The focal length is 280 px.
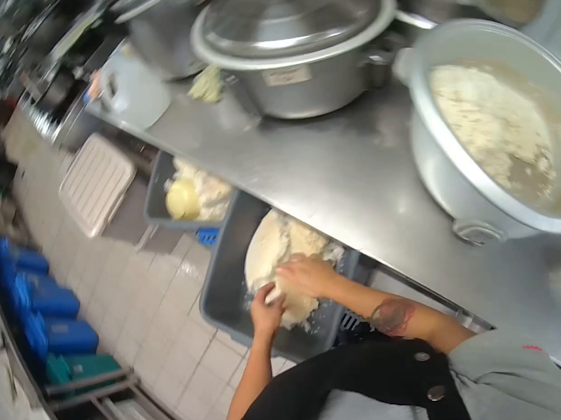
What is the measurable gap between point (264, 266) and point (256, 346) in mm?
298

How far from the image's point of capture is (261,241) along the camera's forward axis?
817 mm

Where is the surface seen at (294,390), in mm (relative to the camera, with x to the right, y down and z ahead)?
(12, 218, 285)

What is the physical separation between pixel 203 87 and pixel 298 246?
563mm

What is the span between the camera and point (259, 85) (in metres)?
0.516

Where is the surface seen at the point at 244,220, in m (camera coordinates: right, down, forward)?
(-0.105, 0.031, 0.806)

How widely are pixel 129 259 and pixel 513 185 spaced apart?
210.9 centimetres

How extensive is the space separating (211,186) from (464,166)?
720 millimetres

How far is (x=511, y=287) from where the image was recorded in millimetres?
485

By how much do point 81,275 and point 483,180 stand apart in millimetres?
2677

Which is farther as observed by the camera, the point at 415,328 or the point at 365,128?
the point at 365,128

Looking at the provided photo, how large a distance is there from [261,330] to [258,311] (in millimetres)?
50

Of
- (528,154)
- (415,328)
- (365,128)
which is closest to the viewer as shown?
(415,328)

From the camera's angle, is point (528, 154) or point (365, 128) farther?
point (365, 128)

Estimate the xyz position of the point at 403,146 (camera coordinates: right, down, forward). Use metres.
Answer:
(0.288, -0.157, 0.606)

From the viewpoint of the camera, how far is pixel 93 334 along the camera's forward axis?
5.430ft

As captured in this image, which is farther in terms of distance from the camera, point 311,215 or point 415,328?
point 311,215

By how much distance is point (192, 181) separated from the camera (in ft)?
3.018

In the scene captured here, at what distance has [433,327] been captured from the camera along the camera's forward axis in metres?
0.320

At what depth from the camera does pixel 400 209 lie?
1.917ft

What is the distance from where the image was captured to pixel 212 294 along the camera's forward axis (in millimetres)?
730

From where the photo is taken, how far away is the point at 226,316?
29.49 inches

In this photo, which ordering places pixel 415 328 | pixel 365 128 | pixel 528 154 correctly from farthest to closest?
pixel 365 128 → pixel 528 154 → pixel 415 328
